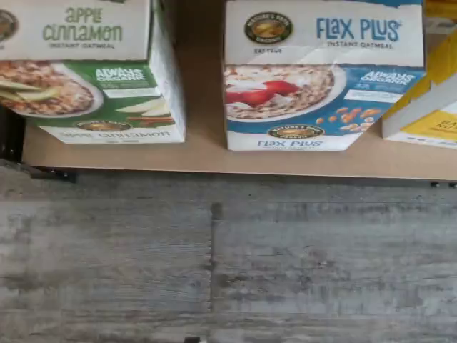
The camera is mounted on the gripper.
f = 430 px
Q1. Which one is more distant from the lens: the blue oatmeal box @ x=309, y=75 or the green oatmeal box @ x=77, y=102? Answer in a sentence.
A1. It's the green oatmeal box.

